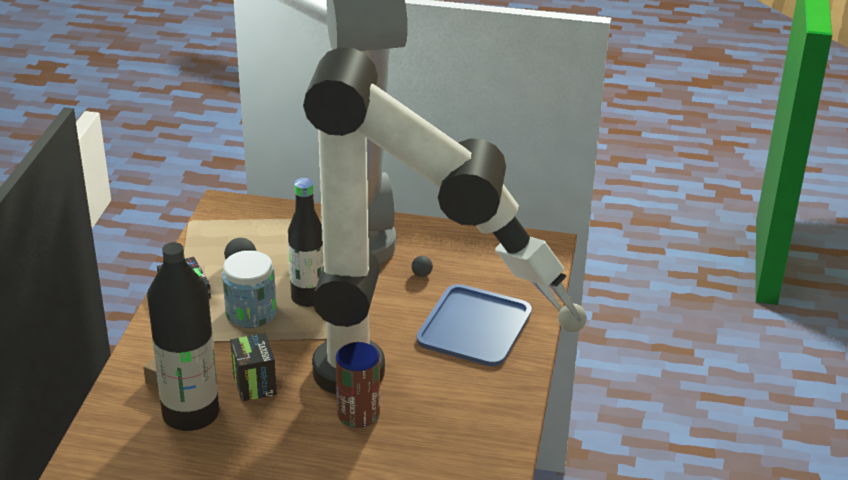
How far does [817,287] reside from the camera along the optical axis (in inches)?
153.50

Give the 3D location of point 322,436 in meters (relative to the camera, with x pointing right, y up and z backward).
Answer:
(-0.154, -0.298, -2.149)

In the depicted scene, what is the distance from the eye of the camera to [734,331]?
3738 mm

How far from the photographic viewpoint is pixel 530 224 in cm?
292.1

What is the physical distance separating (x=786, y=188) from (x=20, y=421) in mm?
2006

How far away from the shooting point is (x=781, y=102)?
12.464ft

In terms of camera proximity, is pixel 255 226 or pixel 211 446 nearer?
pixel 211 446

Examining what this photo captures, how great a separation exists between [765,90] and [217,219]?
2.704 metres

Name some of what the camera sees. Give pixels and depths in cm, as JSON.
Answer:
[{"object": "ball", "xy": [571, 319], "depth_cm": 211.7}, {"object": "bottle", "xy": [183, 343], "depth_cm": 205.5}]

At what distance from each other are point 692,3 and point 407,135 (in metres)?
3.591

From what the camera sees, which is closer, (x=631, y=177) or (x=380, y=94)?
(x=380, y=94)

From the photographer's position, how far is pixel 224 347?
2315 millimetres

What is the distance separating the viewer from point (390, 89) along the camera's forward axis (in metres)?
2.800

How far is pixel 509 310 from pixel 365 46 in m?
0.533

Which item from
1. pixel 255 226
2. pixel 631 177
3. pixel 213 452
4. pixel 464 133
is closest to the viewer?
pixel 213 452

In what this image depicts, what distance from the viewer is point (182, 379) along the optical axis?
2093mm

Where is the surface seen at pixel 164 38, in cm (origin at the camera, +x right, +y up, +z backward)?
(-92.1, 71.5, -503.3)

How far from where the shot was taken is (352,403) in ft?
6.996
